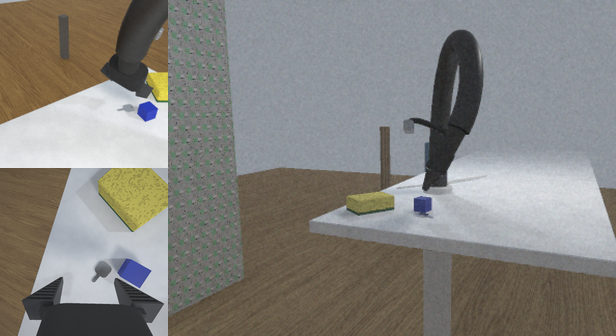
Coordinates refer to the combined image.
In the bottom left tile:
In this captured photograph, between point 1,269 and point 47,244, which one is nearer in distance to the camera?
point 47,244

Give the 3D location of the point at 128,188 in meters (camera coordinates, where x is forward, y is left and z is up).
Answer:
(0.153, -0.071, 0.101)

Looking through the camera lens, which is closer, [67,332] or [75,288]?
[67,332]

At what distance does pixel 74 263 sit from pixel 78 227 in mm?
78

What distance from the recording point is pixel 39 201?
1.038 metres

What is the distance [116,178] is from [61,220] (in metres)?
0.127

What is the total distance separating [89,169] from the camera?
20.3cm

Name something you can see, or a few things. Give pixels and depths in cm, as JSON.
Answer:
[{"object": "sponge", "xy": [135, 194], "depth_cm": 15.1}, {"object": "block", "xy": [133, 272], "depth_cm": 15.3}, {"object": "key", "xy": [102, 270], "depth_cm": 19.2}]

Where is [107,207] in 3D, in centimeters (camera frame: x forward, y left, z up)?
(19.5, -4.8, 9.1)

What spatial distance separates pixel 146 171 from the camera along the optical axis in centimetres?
14.9

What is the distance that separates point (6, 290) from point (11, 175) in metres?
1.379

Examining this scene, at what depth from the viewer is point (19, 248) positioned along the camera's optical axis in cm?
107.8

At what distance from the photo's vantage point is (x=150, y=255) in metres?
0.179

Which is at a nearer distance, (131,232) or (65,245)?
(131,232)

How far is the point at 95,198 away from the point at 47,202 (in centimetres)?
101.4

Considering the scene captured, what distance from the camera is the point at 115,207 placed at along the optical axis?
0.570 feet

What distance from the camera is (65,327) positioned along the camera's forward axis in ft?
0.198

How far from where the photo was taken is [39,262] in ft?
3.370
